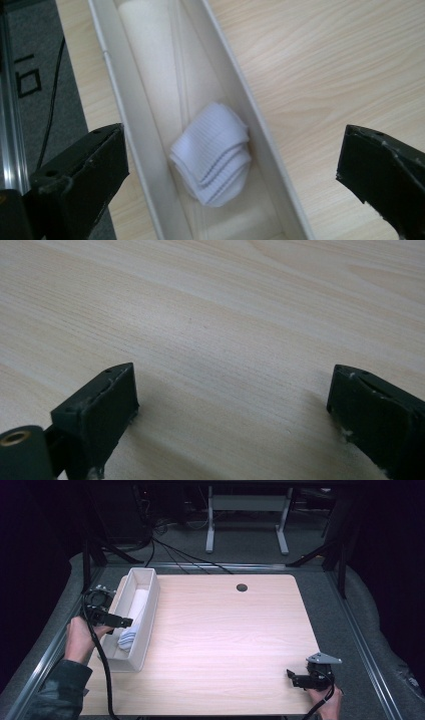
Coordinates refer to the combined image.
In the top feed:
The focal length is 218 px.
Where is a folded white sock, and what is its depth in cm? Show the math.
Pixel: (213, 152)
Edges: (186, 186), (245, 126)
Span in pixels = sqrt((245 - 186)^2 + (186 - 126)^2) = 84 px
Actual span ≈ 8.4 cm
Distance = focal length * actual span / span in pixels = 218 * 8.4 / 84 = 21.8 cm
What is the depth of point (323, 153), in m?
0.26
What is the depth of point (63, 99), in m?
0.98
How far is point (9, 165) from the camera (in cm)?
88.0
